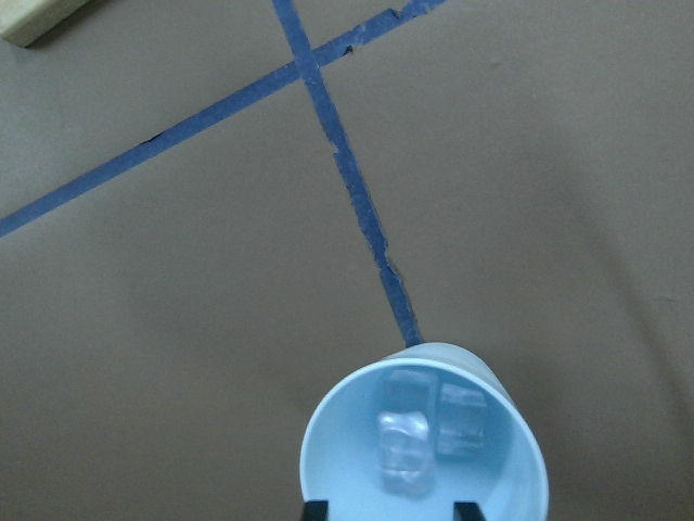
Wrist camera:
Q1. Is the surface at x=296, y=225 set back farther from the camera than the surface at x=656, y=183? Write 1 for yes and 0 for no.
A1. 1

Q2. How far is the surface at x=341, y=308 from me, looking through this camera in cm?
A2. 24.8 cm.

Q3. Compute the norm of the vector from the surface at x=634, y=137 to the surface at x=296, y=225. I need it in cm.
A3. 15.7 cm.

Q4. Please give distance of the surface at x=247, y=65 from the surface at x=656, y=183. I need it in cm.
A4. 19.9 cm.

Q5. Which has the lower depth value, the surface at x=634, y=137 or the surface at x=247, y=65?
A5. The surface at x=634, y=137.

